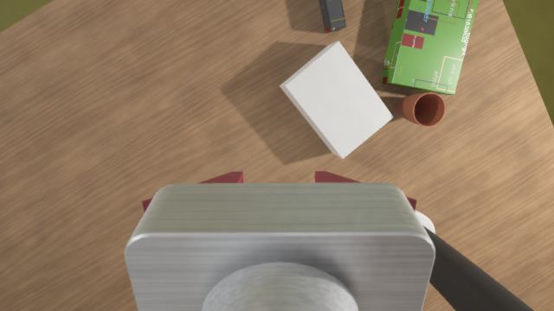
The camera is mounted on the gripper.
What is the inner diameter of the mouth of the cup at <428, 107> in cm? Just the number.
4.6

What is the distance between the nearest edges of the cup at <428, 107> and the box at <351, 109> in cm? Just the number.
2.1

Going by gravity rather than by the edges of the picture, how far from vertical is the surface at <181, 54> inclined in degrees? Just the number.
90

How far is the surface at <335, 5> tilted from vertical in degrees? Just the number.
90

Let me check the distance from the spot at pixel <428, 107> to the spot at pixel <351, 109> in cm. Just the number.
12.8

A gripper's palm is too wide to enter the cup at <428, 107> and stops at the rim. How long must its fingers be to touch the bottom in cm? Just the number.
6.8

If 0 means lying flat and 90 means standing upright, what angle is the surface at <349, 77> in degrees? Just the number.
0

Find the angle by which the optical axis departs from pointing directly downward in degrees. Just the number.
13

